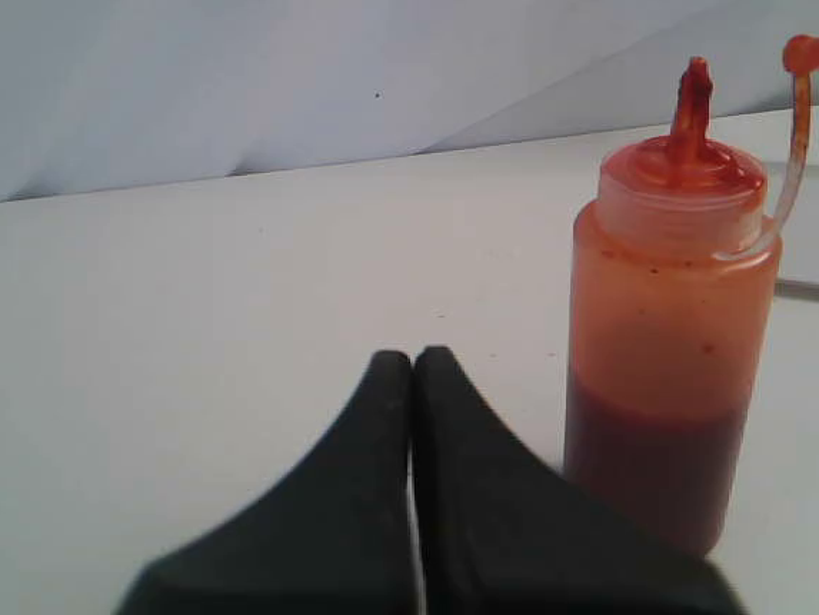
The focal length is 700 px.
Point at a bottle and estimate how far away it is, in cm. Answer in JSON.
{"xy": [679, 246], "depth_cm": 22.2}
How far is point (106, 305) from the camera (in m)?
0.477
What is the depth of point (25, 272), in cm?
52.6
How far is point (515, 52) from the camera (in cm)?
63.1
